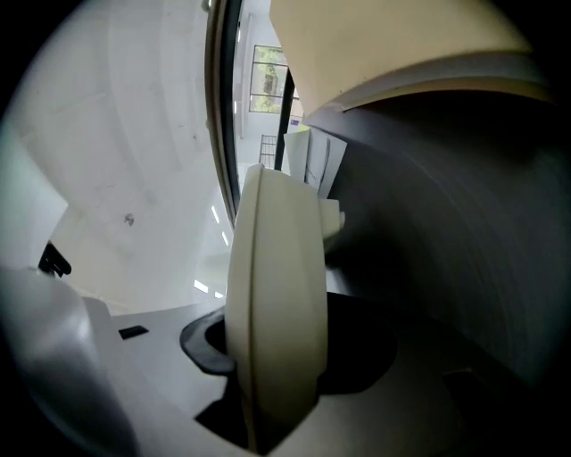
Of pixel <186, 249> and pixel <172, 193>, the one nearer the lens is pixel <186, 249>.
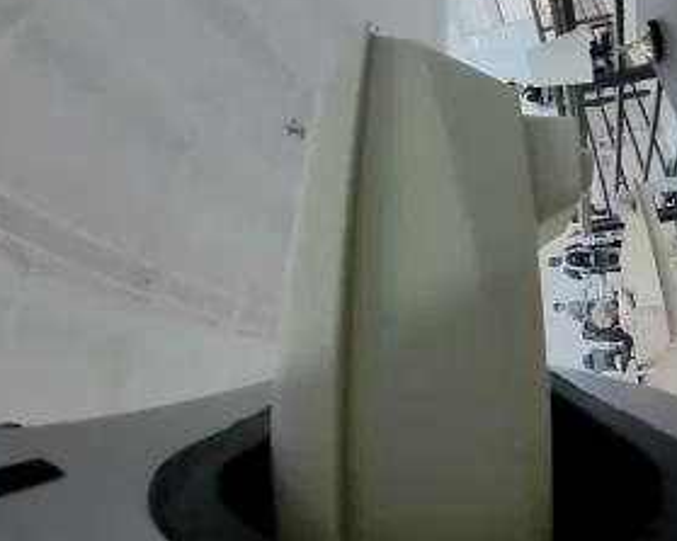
Of pixel <175, 54> and pixel <241, 115>, the one nearer the lens is pixel <175, 54>.
